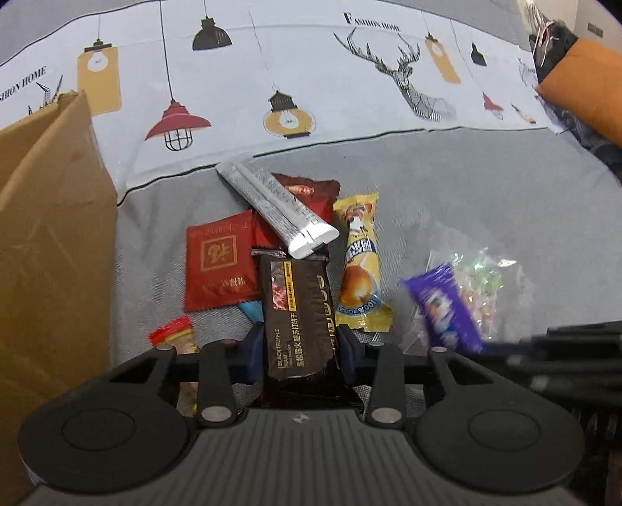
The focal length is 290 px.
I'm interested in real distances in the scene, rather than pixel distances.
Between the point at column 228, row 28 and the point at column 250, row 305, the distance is 392 mm.
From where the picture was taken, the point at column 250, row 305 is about 187 mm away.
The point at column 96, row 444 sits 42 mm from the camera.
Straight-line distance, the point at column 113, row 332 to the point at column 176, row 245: 88 mm.
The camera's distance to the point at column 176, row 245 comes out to 222 mm.
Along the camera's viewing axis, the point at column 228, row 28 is 309 mm out.
